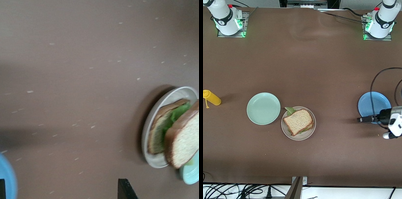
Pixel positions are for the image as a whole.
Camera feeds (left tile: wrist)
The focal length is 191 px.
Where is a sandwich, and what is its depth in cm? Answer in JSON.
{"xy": [183, 133], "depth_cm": 36.8}
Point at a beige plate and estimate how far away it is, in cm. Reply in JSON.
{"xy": [156, 161], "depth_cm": 45.7}
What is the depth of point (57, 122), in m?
0.297
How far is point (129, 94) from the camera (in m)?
0.363
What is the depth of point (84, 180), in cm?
36.8
